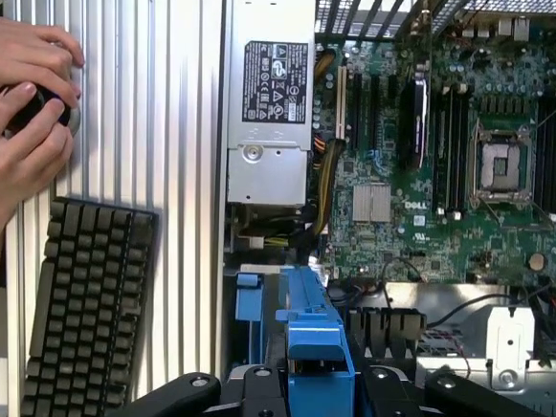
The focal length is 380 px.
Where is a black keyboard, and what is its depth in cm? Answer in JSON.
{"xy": [84, 313], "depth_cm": 44.5}
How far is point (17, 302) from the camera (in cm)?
47.4
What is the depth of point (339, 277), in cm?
45.6
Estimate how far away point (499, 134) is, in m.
0.448
